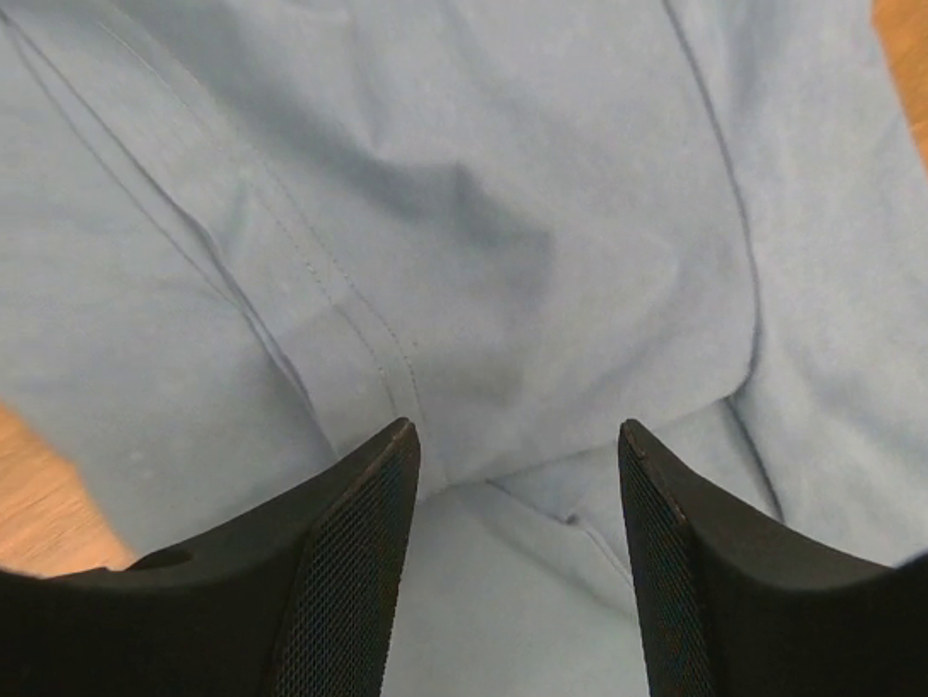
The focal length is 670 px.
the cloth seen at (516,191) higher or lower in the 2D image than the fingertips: higher
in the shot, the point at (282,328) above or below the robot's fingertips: above
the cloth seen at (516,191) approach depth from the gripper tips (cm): 8.7
